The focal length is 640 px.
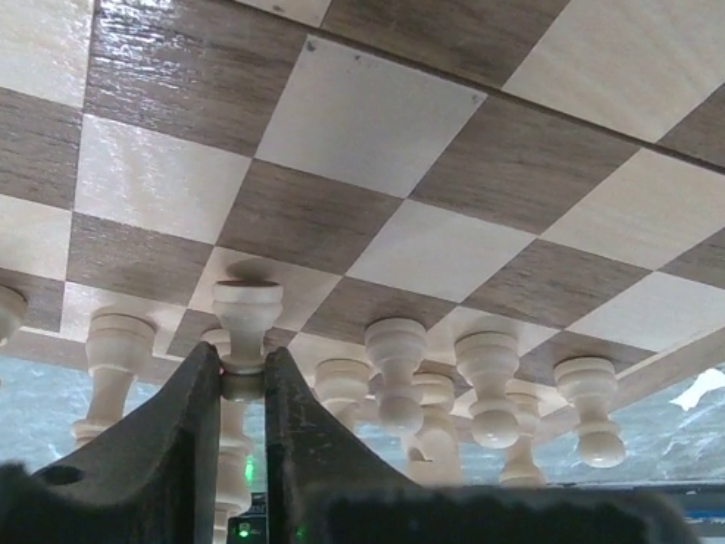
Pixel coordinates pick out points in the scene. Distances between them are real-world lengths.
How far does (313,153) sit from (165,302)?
6.6 centimetres

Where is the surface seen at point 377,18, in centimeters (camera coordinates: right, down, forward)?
(0.2, -3.6, 9.2)

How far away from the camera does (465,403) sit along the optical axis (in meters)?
0.211

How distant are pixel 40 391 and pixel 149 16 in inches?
9.08

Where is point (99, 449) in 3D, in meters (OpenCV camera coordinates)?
(-0.035, 0.023, 0.079)

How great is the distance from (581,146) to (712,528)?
1.297 feet

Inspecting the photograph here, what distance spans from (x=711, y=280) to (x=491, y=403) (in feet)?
0.184

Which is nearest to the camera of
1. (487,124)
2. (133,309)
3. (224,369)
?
(487,124)

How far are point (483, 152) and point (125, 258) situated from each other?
81 millimetres

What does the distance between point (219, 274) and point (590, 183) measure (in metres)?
0.080

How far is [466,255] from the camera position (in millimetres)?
142

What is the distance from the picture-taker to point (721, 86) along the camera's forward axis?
10.5cm

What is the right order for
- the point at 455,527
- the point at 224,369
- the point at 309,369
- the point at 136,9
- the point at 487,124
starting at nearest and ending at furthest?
1. the point at 455,527
2. the point at 136,9
3. the point at 487,124
4. the point at 224,369
5. the point at 309,369

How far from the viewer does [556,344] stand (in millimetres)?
178

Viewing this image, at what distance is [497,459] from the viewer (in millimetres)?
335

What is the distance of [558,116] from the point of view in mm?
109

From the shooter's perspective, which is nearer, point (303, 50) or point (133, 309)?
point (303, 50)

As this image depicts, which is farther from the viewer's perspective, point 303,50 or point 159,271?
point 159,271

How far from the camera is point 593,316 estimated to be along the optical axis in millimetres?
165

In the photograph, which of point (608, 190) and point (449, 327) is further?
point (449, 327)

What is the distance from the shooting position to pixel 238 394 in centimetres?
13.9

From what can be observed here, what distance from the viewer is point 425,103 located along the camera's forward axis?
0.106 metres

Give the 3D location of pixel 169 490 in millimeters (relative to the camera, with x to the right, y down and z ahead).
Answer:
(-22, 24, 69)
